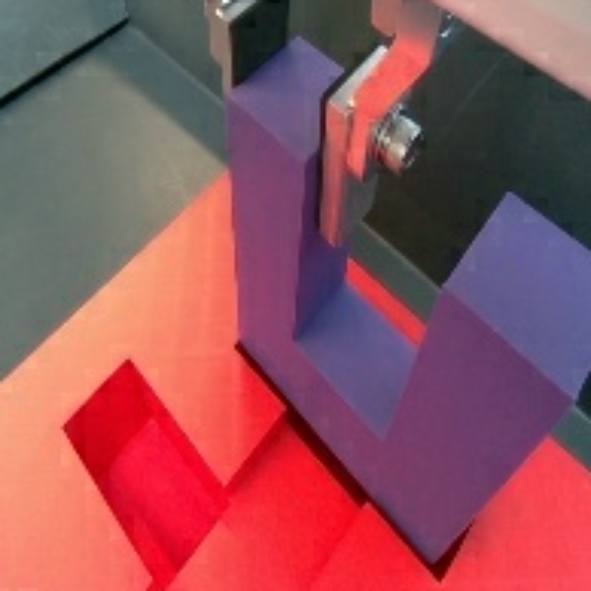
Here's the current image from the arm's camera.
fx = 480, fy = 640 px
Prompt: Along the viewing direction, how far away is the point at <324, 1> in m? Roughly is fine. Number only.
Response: 0.28

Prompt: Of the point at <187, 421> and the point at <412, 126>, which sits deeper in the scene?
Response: point at <187, 421>

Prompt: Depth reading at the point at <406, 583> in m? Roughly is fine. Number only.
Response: 0.17

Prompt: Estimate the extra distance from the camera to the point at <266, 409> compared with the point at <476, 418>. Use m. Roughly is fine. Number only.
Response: 0.07

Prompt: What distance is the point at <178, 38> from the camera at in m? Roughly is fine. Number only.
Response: 0.37

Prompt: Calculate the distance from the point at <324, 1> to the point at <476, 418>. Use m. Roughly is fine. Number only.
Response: 0.22

